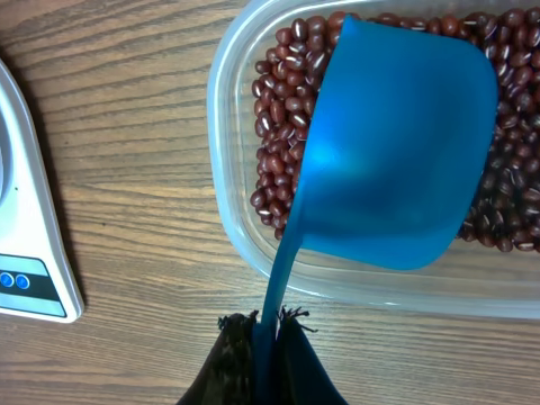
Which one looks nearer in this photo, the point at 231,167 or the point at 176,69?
the point at 231,167

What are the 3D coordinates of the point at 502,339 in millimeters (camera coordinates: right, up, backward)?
(137, -80, -212)

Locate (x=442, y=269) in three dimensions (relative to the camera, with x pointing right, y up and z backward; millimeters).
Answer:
(98, -38, -206)

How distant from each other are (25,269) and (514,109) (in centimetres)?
30.4

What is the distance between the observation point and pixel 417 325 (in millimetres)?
223

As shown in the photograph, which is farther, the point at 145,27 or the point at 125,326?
the point at 125,326

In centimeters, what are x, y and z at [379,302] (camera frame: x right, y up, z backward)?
(6.7, -6.1, -22.3)

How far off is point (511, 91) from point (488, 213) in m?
0.049

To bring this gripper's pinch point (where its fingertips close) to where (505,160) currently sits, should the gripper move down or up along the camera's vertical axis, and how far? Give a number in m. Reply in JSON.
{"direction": "up", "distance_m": 0.052}

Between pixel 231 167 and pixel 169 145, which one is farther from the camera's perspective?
pixel 169 145

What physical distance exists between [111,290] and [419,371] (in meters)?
0.222

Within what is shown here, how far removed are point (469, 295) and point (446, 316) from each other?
0.020 meters

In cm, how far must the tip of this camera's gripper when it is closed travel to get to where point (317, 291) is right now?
14.1

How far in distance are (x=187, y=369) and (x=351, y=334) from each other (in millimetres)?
133

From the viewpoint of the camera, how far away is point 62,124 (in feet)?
0.760

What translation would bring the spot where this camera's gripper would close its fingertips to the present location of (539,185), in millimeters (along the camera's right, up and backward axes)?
(106, 41, -48)

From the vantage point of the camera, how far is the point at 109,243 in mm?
257

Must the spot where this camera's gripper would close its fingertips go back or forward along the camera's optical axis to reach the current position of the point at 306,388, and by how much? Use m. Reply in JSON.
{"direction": "back", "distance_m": 0.036}

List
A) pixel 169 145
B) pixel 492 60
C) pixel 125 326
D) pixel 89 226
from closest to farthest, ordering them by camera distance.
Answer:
1. pixel 492 60
2. pixel 169 145
3. pixel 89 226
4. pixel 125 326

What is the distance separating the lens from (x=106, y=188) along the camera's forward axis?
0.791ft

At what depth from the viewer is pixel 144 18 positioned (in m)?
0.196

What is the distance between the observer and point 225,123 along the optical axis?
131 millimetres

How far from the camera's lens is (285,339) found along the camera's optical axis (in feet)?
0.250

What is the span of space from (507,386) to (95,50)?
1.047 ft

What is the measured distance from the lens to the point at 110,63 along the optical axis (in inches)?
8.27

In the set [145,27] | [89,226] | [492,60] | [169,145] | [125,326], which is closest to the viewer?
[492,60]

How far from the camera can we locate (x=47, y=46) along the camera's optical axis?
215 millimetres
